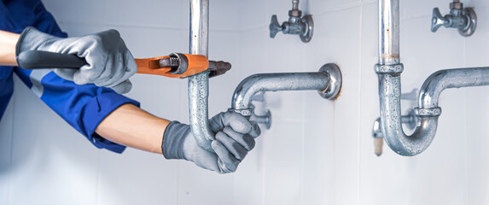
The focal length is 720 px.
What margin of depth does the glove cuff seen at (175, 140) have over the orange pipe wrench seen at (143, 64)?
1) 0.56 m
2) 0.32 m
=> 2
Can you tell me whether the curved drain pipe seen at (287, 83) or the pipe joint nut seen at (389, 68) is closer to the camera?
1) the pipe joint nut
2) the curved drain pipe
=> 1
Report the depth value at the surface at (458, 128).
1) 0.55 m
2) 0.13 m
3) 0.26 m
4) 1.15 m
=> 4
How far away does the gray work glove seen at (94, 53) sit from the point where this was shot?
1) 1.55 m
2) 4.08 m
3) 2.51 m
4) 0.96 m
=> 4
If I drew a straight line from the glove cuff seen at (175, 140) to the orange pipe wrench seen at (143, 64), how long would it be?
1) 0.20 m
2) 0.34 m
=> 2
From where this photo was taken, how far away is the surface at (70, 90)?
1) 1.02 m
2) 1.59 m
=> 2
